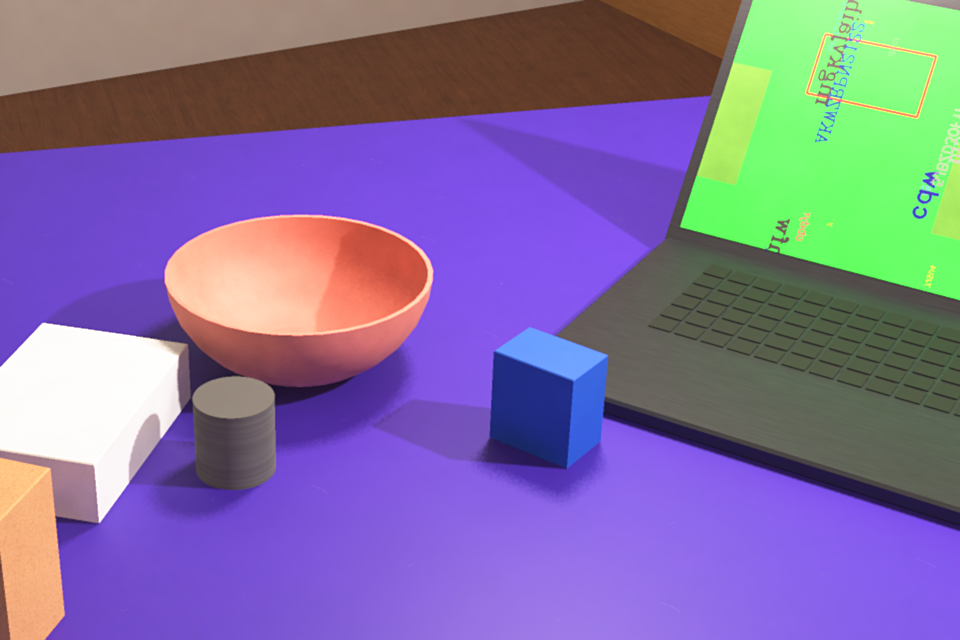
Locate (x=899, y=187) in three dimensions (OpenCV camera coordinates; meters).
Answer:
(0.299, -0.095, 1.206)

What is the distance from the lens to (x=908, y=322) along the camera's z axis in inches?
45.63

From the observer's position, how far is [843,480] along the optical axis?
99.3cm

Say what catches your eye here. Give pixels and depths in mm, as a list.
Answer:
- bowl [299, 296]: 1154 mm
- box [89, 410]: 967 mm

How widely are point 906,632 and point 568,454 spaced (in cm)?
22.4

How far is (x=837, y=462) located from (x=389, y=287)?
1.058ft

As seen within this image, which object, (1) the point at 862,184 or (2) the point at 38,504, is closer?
(2) the point at 38,504

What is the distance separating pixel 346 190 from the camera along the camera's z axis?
1.35 m

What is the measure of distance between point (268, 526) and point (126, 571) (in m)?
0.08

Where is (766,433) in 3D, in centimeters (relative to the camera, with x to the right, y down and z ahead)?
(17.4, 6.9, 102.6)

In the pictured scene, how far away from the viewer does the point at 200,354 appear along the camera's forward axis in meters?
1.11

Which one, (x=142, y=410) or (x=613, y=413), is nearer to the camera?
(x=142, y=410)

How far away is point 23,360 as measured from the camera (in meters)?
1.01

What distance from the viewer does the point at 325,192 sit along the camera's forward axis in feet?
4.41

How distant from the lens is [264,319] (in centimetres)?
114.0

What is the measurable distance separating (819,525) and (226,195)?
580 mm

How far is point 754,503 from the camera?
981mm

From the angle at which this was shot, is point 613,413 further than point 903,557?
Yes
